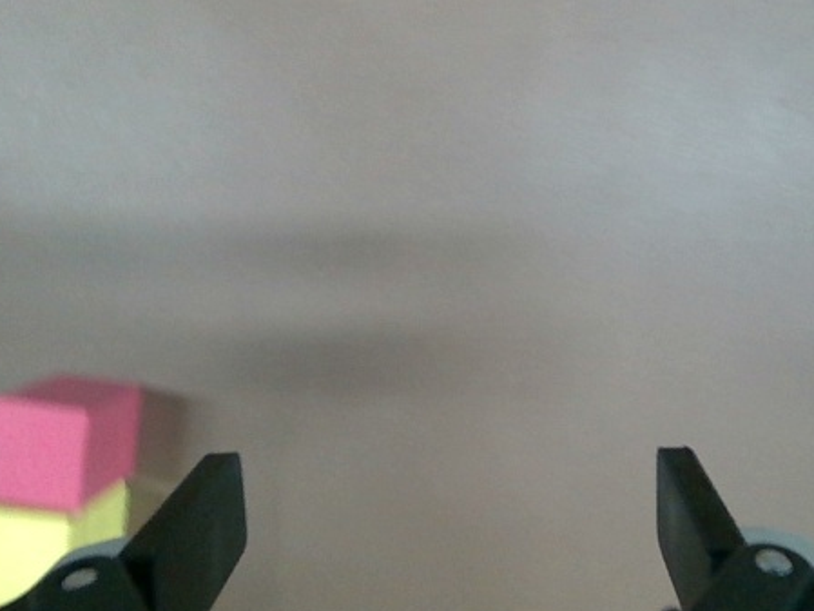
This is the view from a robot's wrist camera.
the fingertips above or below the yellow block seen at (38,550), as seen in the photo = above
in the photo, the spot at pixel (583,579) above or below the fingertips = below
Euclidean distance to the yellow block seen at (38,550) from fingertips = 37 cm
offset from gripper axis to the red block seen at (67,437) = 24 cm left and 10 cm down
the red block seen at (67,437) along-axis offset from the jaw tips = 23 cm
